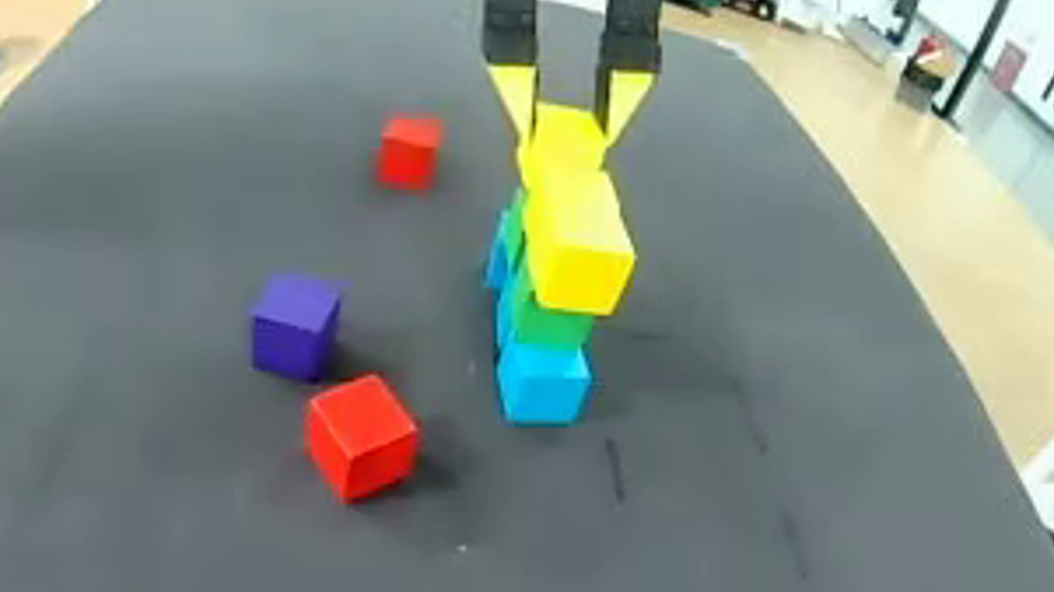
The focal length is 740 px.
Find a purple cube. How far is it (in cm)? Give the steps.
Location: (292, 324)
Edges: (284, 373), (304, 277)
Span in pixels = √((304 − 284)² + (373 − 277)²) = 98 px
Physical span ≈ 4.1 cm
Distance = focal length × physical span ÷ span in pixels = 740 × 4.1 ÷ 98 = 31.0 cm
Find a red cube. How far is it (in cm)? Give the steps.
Location: (362, 436)
Edges: (336, 386), (386, 486)
Span in pixels = √((386 − 336)² + (486 − 386)²) = 112 px
Physical span ≈ 4.2 cm
Distance = focal length × physical span ÷ span in pixels = 740 × 4.2 ÷ 112 = 27.8 cm
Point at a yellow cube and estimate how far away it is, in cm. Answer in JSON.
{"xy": [572, 218], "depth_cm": 27.2}
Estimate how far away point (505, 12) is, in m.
0.267
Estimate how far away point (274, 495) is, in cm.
27.0
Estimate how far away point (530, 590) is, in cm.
26.7
